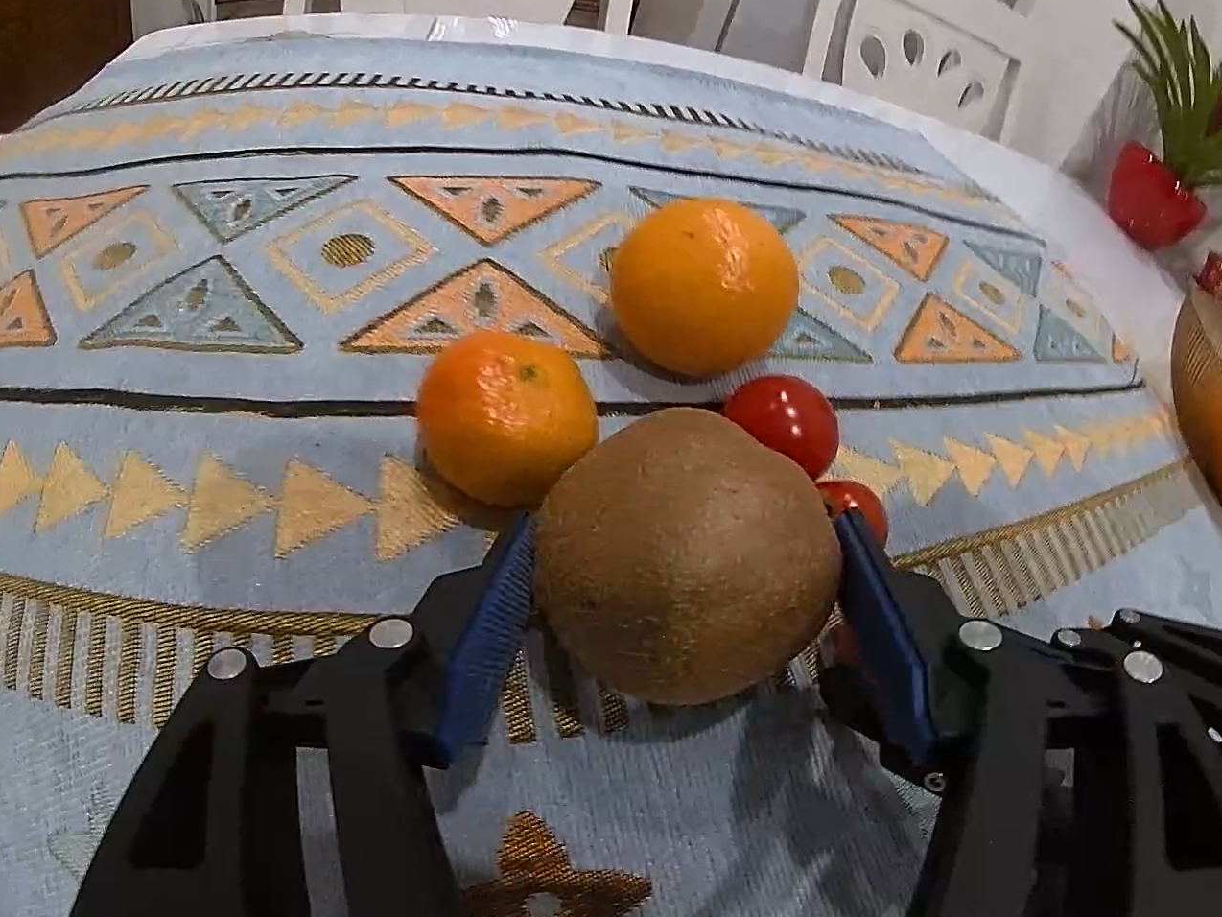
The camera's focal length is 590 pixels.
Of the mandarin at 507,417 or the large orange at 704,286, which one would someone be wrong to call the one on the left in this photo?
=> The large orange.
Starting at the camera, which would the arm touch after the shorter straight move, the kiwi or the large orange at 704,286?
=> The kiwi.
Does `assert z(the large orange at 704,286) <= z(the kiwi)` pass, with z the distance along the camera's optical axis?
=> No.
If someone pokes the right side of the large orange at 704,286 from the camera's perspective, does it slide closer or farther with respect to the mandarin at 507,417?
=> Closer.
